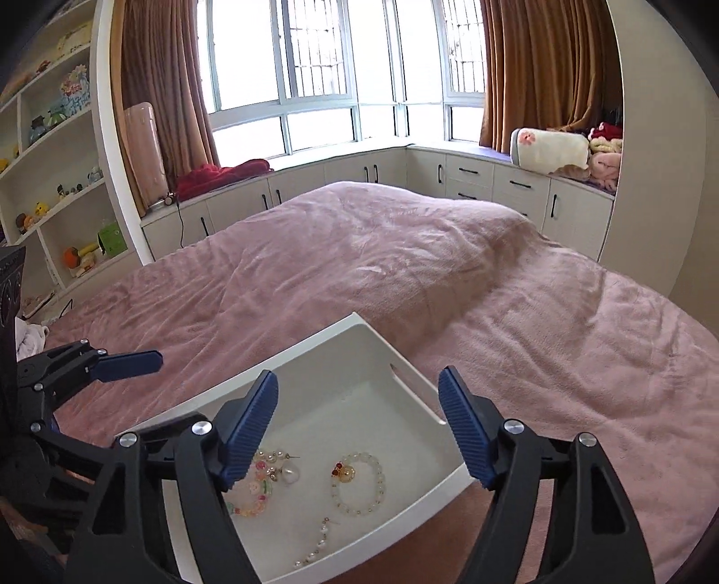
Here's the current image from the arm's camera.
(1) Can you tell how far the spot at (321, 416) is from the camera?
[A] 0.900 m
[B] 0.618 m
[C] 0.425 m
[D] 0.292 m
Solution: D
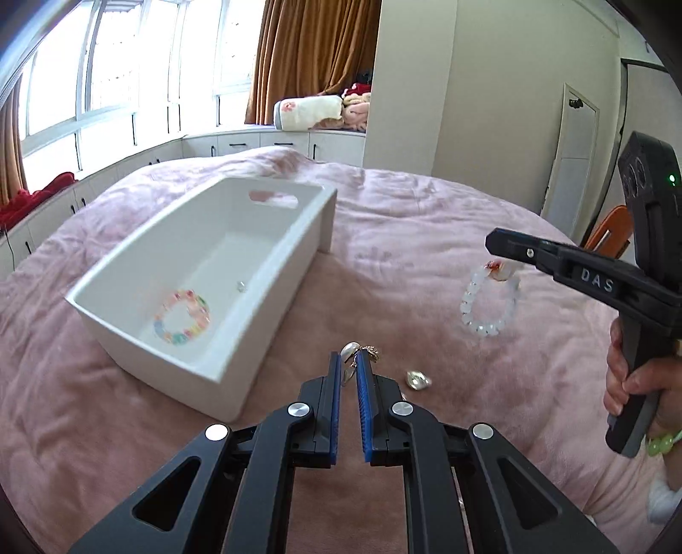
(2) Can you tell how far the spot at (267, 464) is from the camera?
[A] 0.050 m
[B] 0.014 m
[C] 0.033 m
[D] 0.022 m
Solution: A
